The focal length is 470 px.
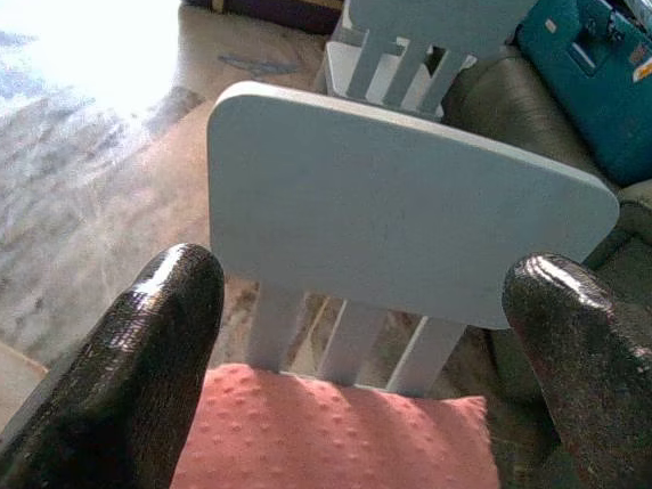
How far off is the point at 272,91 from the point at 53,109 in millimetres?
1135

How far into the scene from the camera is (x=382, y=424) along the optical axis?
0.50 meters

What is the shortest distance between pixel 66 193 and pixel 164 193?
21.4 centimetres

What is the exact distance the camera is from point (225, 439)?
451 mm

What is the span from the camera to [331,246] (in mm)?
438

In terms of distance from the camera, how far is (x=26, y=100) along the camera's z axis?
1.24m

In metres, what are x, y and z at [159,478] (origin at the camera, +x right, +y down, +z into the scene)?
(-0.026, 0.037, 0.073)

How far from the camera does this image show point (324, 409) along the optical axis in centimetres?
49.6

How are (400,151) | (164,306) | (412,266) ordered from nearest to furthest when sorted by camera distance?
(164,306) < (400,151) < (412,266)

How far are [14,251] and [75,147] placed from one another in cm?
34.2

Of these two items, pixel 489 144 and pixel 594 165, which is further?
pixel 594 165

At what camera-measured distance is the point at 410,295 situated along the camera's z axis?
475mm

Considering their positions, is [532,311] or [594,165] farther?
[594,165]

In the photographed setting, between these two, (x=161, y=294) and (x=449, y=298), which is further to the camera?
(x=449, y=298)

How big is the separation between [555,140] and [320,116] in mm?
687

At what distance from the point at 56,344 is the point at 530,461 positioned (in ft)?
3.08

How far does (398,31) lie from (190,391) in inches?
39.63

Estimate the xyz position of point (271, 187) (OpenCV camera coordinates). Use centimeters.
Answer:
(-4.6, -4.9, 39.9)

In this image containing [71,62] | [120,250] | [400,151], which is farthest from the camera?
[71,62]

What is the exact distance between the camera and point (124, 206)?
42.93 inches

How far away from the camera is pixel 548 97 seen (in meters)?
0.97

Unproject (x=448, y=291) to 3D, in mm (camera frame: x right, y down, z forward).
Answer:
(127, 48, 471)

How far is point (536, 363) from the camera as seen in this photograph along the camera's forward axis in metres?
0.09
